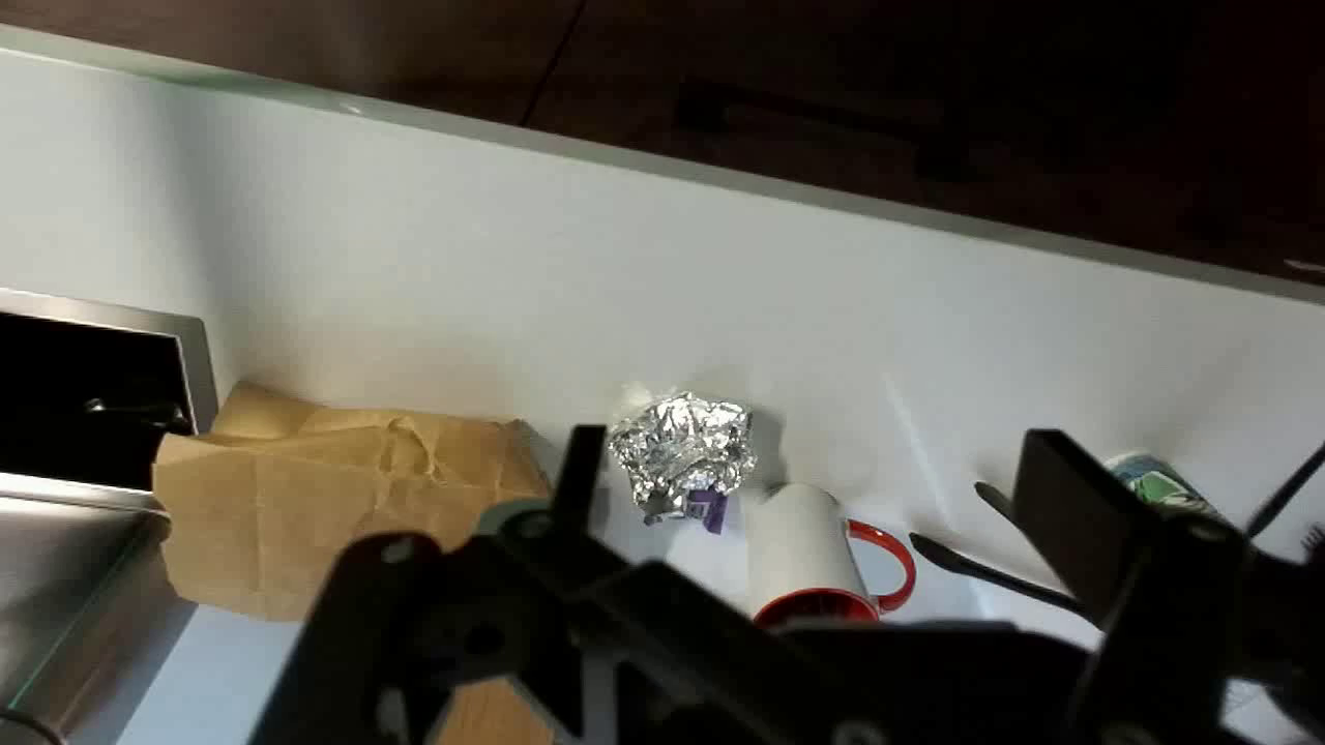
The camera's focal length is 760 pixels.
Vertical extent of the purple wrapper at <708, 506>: 1.0 inches.
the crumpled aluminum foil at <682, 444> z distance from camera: 20.9 inches.
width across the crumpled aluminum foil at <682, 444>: 3.7 inches.
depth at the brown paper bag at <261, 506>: 19.1 inches.
